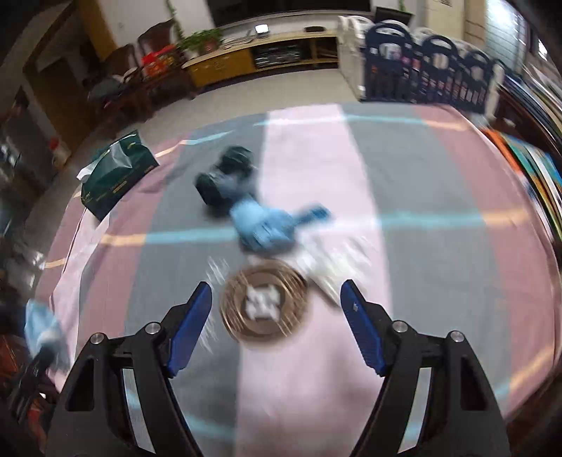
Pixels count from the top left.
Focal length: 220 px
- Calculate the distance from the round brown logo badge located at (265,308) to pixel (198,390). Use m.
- About 0.105 metres, straight-line.
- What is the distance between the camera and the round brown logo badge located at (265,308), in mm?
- The depth is 184 millimetres.
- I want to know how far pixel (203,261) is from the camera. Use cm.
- 22.2 centimetres or so.
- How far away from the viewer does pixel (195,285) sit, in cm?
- 20.7 centimetres, roughly.
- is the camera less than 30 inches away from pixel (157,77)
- No.
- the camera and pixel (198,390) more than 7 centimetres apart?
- Yes.
